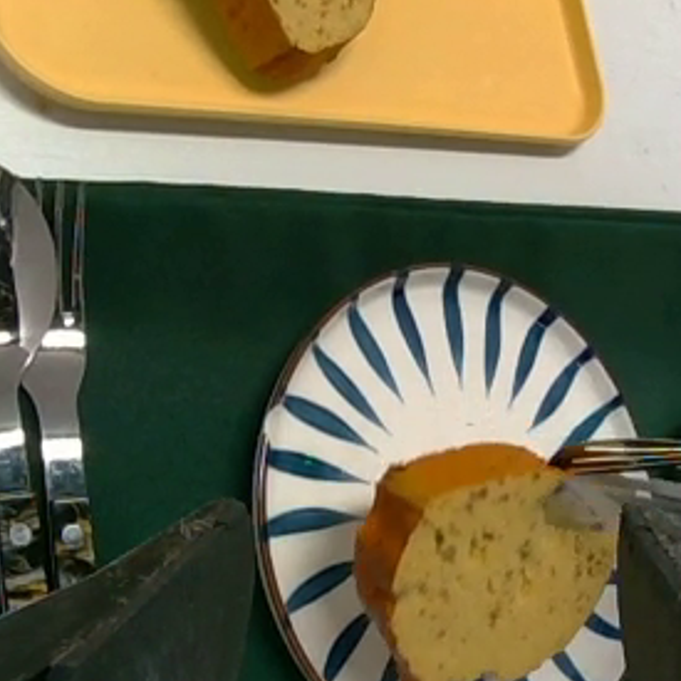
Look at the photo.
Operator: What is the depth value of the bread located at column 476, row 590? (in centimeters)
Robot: 34.5
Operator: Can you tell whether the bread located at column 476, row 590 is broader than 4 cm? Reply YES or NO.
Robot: YES.
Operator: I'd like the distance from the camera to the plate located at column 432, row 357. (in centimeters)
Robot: 40.1
